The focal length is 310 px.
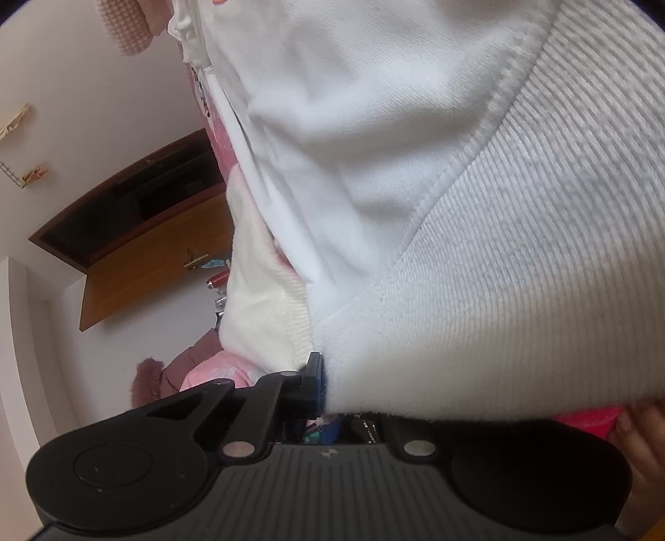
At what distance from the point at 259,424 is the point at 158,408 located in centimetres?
3.0

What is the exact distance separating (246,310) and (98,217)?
241.5 centimetres

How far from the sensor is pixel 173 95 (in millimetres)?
1297

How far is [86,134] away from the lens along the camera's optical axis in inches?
44.76

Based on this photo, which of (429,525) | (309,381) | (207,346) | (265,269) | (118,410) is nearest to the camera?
(429,525)

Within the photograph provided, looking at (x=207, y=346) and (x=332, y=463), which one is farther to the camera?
(x=207, y=346)

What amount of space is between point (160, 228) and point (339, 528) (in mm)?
2517

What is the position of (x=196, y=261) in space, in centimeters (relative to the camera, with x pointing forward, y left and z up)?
(184.7, 85.9, 14.9)

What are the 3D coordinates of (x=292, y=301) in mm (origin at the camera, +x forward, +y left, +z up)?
(278, 34, -14)

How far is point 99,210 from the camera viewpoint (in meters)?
1.864

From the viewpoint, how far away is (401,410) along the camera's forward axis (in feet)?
0.247

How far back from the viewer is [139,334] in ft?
6.612

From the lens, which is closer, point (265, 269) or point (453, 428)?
point (453, 428)

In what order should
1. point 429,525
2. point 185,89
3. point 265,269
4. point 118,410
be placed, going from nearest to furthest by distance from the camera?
1. point 429,525
2. point 265,269
3. point 185,89
4. point 118,410

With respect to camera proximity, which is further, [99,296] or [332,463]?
[99,296]

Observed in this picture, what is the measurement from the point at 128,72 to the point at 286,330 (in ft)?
5.286

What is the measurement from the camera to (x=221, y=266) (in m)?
2.068

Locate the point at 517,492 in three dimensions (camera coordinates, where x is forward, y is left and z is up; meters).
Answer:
(0.039, -0.034, -0.037)

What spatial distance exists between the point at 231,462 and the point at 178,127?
6.484 ft

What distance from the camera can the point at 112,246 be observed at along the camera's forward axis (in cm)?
209.0

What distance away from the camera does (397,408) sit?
76mm

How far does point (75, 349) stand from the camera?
1.922 metres

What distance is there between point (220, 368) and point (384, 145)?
33.9cm
